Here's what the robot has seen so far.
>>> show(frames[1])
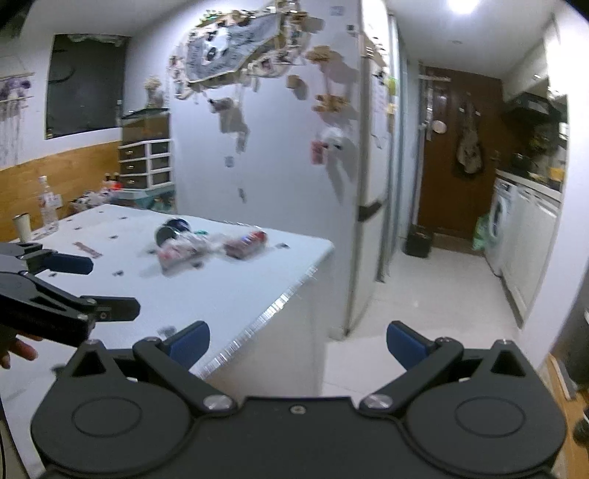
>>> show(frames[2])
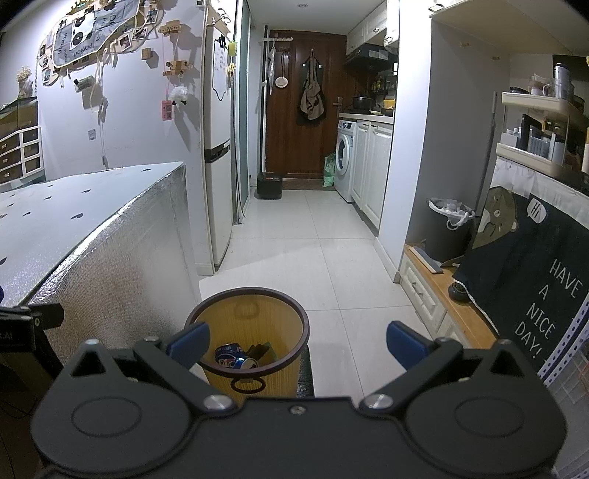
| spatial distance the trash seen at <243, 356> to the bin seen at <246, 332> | 0.08m. |
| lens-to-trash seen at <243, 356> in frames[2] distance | 0.58m. |
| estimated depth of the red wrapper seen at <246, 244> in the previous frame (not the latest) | 0.55m. |
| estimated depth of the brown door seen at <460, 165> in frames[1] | 2.49m. |
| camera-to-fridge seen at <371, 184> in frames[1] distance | 1.15m. |
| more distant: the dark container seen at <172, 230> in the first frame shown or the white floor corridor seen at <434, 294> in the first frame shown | The white floor corridor. |
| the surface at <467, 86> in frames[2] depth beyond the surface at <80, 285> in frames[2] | 0.70m. |
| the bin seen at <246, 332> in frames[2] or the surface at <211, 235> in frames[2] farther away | The surface at <211, 235> in frames[2]. |
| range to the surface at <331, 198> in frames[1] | 1.14m. |
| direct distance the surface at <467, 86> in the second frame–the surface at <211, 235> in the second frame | 1.57m. |
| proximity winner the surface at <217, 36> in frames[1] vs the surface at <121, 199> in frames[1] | The surface at <217, 36> in frames[1]. |
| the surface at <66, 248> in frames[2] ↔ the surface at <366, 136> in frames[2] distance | 2.18m. |
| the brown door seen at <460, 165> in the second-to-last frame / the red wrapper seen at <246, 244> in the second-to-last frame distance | 2.82m. |
